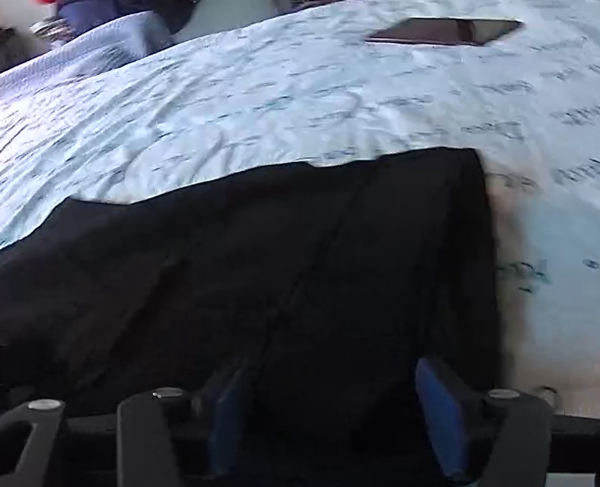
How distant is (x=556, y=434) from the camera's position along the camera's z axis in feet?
0.262

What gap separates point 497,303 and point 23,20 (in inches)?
128.66

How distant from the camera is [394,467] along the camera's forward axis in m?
0.134

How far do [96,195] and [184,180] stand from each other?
83mm

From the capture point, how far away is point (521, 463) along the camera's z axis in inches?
2.71

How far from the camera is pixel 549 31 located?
0.430m

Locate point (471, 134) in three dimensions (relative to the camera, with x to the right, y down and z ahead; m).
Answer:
(0.099, -0.064, 0.314)

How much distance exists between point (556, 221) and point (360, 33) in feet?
1.392

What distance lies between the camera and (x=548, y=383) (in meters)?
0.162

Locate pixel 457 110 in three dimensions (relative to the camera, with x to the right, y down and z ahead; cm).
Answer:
(10.0, -8.5, 34.7)

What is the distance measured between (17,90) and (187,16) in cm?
97.4

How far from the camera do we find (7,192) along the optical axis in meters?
0.504

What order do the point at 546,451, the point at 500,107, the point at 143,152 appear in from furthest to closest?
1. the point at 143,152
2. the point at 500,107
3. the point at 546,451

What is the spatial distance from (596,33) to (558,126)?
17.3 centimetres

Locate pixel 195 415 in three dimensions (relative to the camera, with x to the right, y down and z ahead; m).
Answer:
(-0.017, 0.028, 0.089)

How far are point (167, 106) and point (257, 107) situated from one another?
131 mm

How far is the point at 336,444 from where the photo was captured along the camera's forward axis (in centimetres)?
13.8

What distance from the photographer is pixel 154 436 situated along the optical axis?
78 mm

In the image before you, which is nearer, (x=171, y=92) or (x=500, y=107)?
(x=500, y=107)

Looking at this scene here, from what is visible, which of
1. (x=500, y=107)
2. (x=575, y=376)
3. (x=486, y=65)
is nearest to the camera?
(x=575, y=376)

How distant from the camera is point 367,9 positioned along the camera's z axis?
69.3 centimetres

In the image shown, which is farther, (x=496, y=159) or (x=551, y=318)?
(x=496, y=159)
